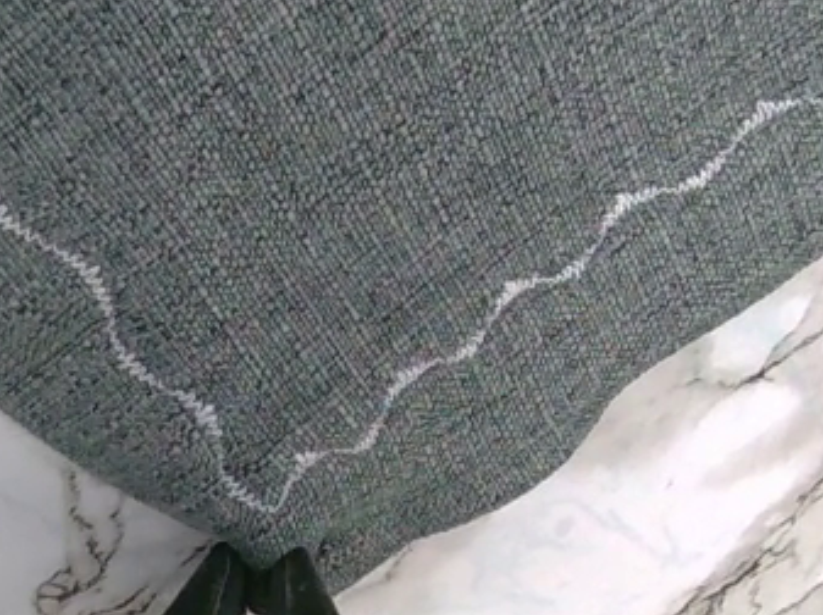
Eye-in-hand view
Is the stitched grey cloth at (211, 147) less than 9.8 centimeters from where the fingers end? Return JSON.
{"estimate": true}
